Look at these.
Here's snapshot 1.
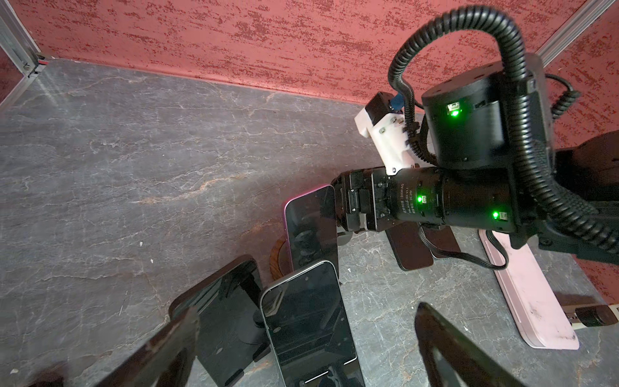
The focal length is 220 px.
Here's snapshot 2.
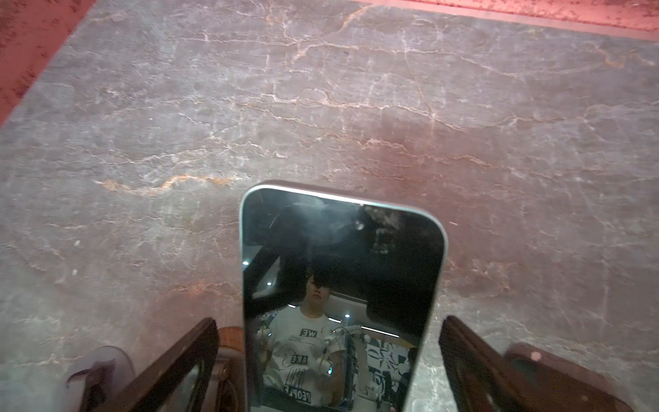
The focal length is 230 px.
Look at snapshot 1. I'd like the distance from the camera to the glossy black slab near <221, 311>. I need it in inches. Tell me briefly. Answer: It's 7.4 inches away.
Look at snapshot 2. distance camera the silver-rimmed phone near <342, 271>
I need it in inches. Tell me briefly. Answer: 3.2 inches or so.
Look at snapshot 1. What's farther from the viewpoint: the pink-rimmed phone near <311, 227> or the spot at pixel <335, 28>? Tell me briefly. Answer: The spot at pixel <335, 28>.
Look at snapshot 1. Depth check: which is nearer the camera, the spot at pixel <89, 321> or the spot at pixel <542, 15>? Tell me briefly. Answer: The spot at pixel <89, 321> is closest.
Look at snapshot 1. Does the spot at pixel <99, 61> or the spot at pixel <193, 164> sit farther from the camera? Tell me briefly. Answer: The spot at pixel <99, 61> is further away.
